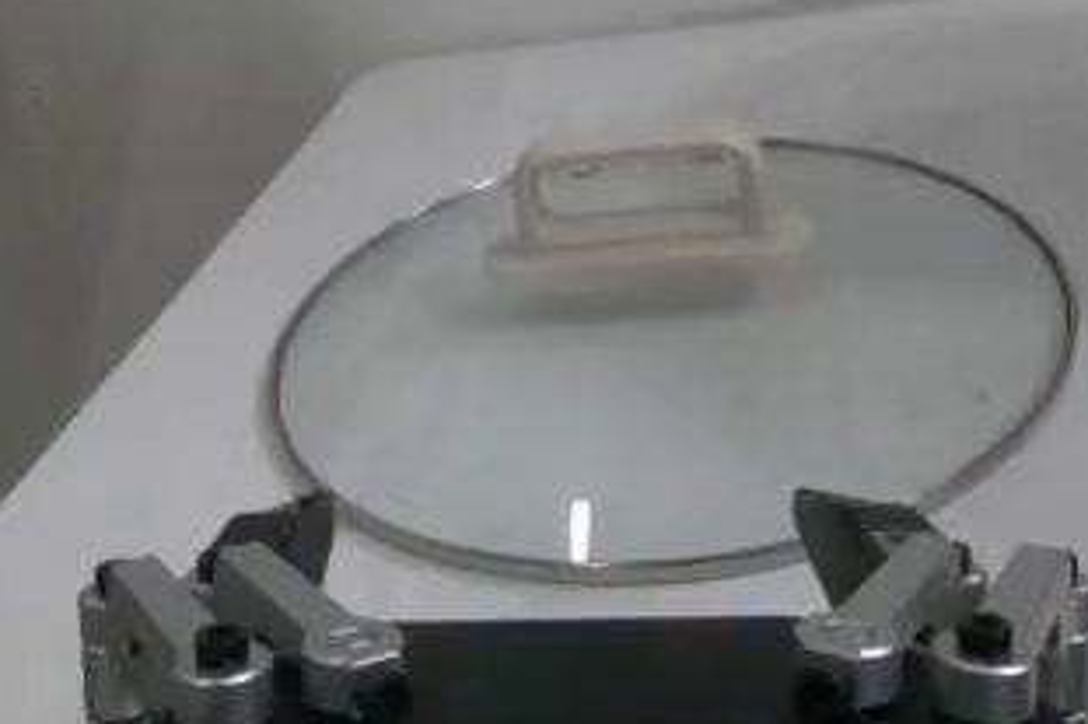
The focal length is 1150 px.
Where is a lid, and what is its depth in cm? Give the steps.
Position in the image: (687, 327)
Edges: (269, 398), (1074, 319)
Apparent size = √((1074 − 269)² + (398 − 319)²) = 809 px
Real size ≈ 27.2 cm
Depth = focal length × real size / apparent size = 1150 × 27.2 / 809 = 38.7 cm
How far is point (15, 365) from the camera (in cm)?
95.4
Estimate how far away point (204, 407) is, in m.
0.418
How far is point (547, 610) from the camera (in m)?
0.298
